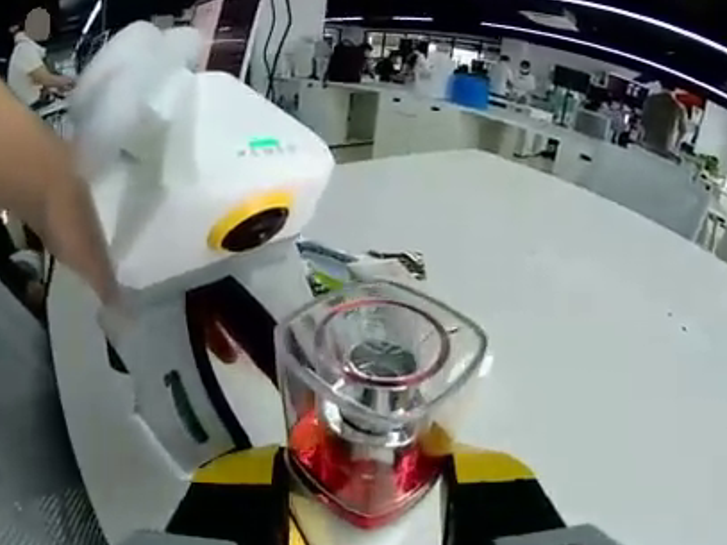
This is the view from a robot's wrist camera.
Next: the spot at (x=195, y=452) or the spot at (x=574, y=88), which is closer to the camera? Answer: the spot at (x=195, y=452)
Determine whether the spot at (x=654, y=177) is positioned farther from the camera than the spot at (x=411, y=102). Answer: no
Looking at this photo, is the spot at (x=268, y=88) or the spot at (x=142, y=106) farther from where the picture was taken? Answer: the spot at (x=268, y=88)
I'd like the distance from the camera to the spot at (x=236, y=272). Report lengths in mm. Answer: 139 millimeters
How far is the spot at (x=236, y=272) from the spot at (x=574, y=88)? Report lengths in mm. Answer: 5350 millimeters
